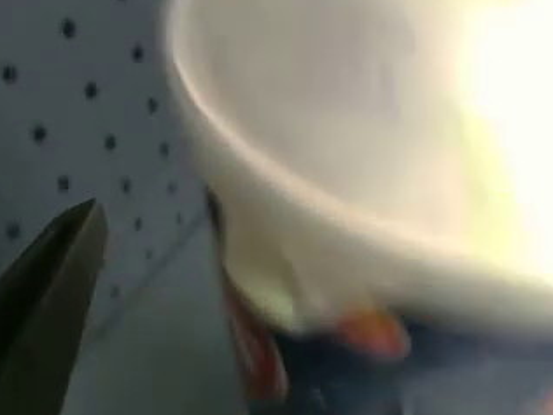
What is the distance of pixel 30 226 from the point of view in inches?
8.37

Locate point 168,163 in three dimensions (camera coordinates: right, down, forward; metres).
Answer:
(-0.051, -0.020, 0.274)

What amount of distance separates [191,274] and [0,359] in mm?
211

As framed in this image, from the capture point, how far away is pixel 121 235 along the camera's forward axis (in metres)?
0.260

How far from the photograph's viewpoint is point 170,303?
28.2 centimetres

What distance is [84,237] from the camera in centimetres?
11.2

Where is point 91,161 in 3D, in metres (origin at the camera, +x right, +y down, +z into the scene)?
(-0.073, -0.017, 0.229)

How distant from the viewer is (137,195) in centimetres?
26.1

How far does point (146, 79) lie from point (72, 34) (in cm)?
4.3

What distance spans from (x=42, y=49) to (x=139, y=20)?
0.149 feet

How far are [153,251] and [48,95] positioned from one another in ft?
0.345

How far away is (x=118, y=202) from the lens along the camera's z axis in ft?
0.821

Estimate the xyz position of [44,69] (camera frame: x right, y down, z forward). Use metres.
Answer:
(-0.077, -0.046, 0.196)

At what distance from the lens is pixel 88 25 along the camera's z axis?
0.672 ft

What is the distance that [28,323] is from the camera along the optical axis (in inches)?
3.48

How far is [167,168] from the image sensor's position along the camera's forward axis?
274mm
